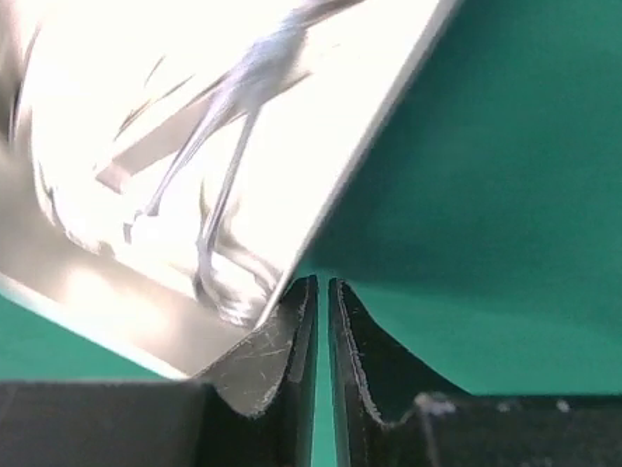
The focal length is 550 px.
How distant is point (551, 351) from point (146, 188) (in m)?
0.12

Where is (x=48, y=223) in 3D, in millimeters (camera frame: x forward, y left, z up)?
(171, 81, 3)

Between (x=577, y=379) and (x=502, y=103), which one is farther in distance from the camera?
(x=577, y=379)

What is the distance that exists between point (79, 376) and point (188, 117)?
0.609 ft

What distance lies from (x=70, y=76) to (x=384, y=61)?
0.249 ft

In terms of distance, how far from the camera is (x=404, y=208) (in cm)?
12.7

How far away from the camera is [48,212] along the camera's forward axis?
168 mm

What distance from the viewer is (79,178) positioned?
0.499 feet

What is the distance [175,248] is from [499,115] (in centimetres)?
9.4

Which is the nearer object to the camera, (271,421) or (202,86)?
(271,421)

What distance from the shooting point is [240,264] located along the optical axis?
151mm

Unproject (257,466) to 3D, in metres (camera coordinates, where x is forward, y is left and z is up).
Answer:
(0.057, 0.006, -0.024)

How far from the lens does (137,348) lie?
17.4 cm

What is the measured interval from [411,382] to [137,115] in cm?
8.9

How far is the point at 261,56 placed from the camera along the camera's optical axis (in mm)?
109

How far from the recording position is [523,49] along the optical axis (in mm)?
95

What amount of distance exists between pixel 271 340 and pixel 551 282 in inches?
2.82

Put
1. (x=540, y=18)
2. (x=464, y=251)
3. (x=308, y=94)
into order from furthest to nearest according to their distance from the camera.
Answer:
(x=464, y=251) → (x=308, y=94) → (x=540, y=18)

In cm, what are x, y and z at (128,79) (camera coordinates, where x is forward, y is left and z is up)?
(12.4, 4.1, 3.5)

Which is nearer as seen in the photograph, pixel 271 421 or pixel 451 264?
pixel 271 421

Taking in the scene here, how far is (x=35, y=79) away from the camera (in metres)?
0.13

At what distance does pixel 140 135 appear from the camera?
133mm

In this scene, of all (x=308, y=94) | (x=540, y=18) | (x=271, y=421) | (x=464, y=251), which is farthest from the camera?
(x=464, y=251)
